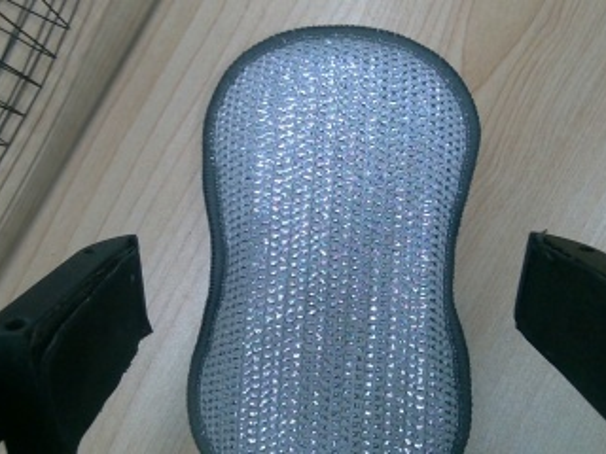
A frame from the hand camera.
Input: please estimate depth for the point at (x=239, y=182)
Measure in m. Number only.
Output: 0.149
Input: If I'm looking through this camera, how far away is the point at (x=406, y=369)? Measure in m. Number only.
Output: 0.142
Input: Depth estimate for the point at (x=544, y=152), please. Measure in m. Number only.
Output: 0.166
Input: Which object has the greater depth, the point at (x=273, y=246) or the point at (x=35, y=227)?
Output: point at (x=35, y=227)
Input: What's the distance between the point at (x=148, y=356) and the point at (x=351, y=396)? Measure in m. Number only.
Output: 0.085
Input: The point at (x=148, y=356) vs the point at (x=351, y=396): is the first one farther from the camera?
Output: Yes
